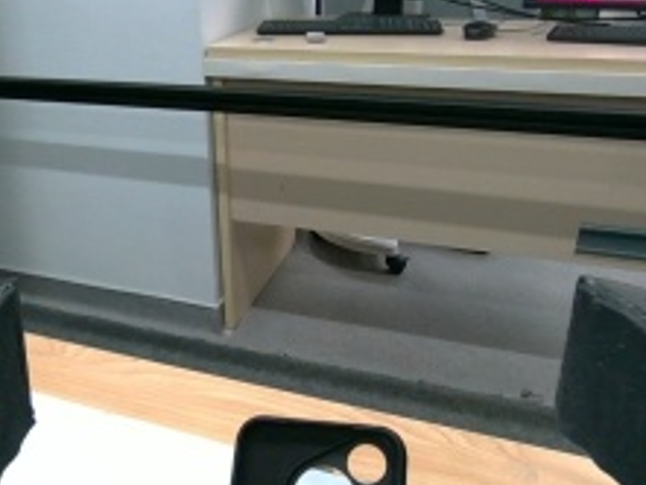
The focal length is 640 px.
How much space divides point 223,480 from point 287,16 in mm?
1700

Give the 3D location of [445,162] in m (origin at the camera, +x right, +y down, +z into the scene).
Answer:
(0.252, -0.168, 1.391)

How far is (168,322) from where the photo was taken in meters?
1.742

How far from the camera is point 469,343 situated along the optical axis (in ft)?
5.644

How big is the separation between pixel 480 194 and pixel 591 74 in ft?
1.014

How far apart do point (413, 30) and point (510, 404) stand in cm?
88.2

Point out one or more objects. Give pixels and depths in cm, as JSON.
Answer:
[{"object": "desk", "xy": [524, 167], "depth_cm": 135.2}]

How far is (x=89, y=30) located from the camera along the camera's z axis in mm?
1419

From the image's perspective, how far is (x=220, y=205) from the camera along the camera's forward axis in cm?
156.2

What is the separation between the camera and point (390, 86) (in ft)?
4.257

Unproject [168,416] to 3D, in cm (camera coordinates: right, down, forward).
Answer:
(-12.4, 14.0, 49.3)

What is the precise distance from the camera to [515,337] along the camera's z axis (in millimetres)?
1749

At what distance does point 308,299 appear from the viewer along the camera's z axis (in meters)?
1.890

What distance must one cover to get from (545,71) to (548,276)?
0.990 meters

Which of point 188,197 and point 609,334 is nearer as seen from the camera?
point 609,334

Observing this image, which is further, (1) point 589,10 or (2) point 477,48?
(1) point 589,10

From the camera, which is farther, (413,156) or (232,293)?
(232,293)

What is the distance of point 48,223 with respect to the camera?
1700 millimetres
